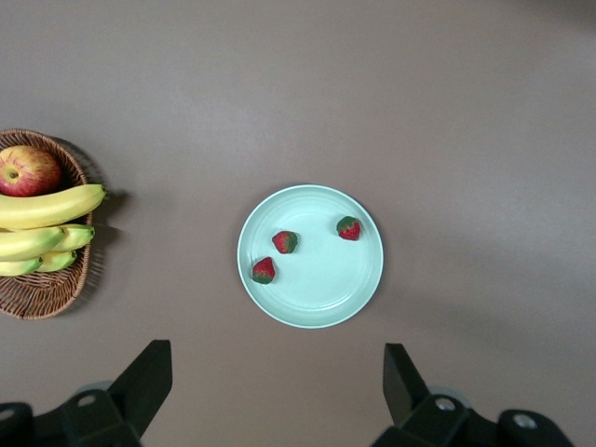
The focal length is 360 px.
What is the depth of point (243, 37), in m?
0.488
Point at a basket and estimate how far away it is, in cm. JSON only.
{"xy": [35, 295], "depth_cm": 55.7}
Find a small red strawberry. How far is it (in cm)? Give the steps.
Pixel: (286, 239)
Edge pixels: (273, 242), (297, 242)
Size in the image = 297 - 273 = 24 px
Actual size ≈ 3.3 cm
Distance = focal length · actual size / size in the image = 360 · 3.3 / 24 = 49.5 cm
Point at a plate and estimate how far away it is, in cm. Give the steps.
Pixel: (328, 279)
Edge pixels: (237, 256), (383, 256)
Size in the image = 383 - 237 = 146 px
Actual size ≈ 19.9 cm
Distance = focal length · actual size / size in the image = 360 · 19.9 / 146 = 49.1 cm
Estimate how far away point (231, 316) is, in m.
0.542
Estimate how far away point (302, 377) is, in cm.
54.3
